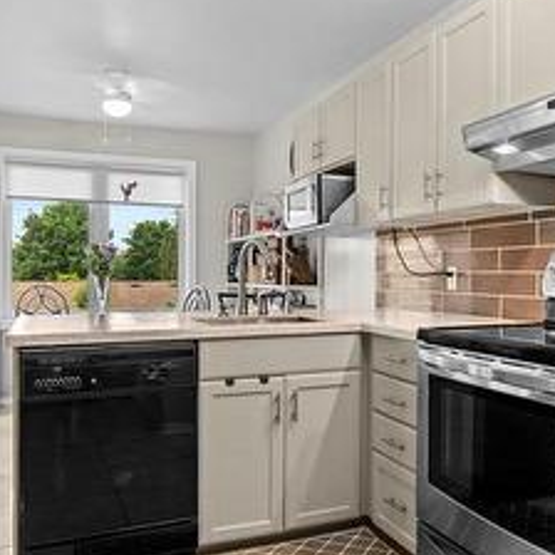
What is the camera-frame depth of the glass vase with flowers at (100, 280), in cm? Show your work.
Opposite edges: (107, 231), (94, 319)
Actual size across the view ≈ 40.1 cm
Size in pixels = sqrt((107 - 94)^2 + (319 - 231)^2) = 89 px
Focal length ≈ 580 px
Depth = focal length * actual size / size in pixels = 580 * 40.1 / 89 = 261.3 cm
